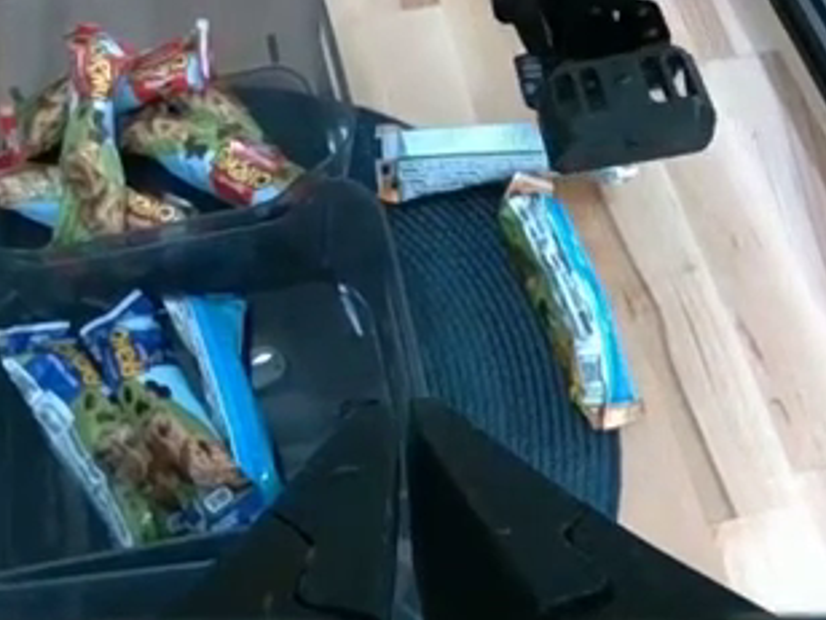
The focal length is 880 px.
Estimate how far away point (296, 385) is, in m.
0.405
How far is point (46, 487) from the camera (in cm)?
38.9
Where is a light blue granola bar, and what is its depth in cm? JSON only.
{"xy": [567, 301], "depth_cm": 39.1}
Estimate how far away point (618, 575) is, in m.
0.064
